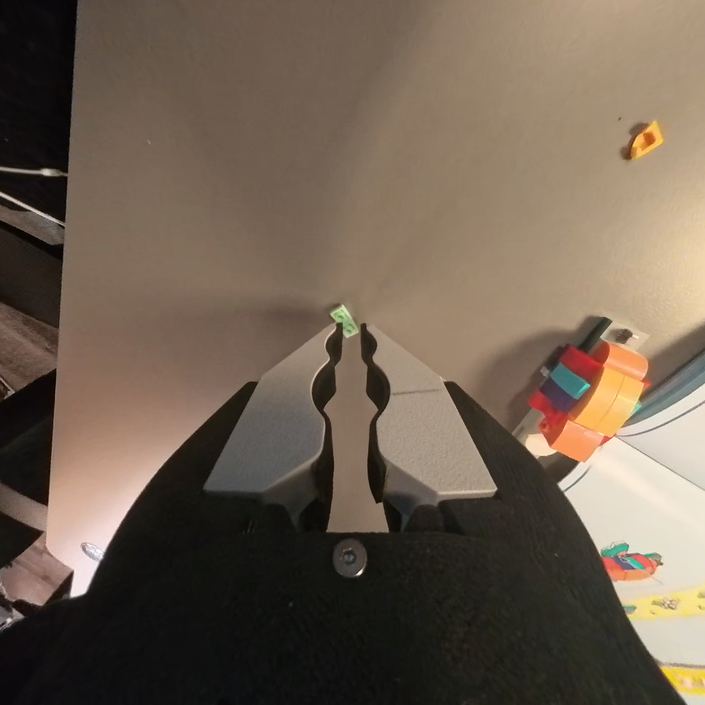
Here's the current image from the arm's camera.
Find the distance between the surface at (x=264, y=366) and the camera.
=> 18.5 cm
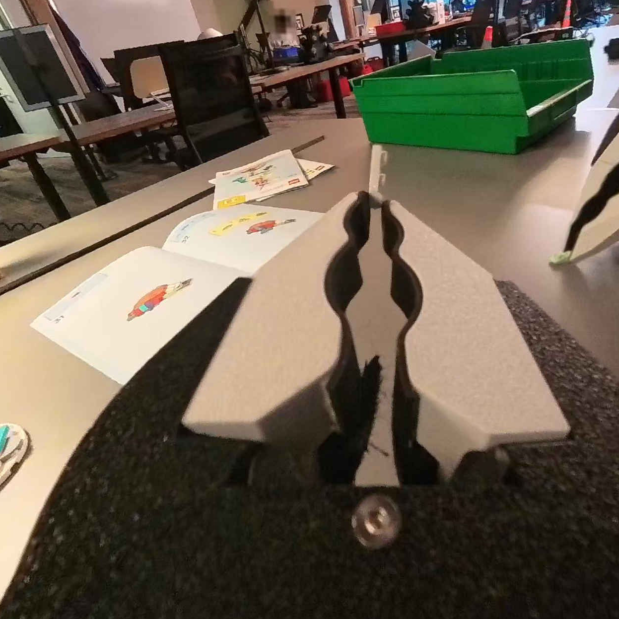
Find the distance between the green bin at (x=473, y=97) and the camera.
=> 42.7 cm
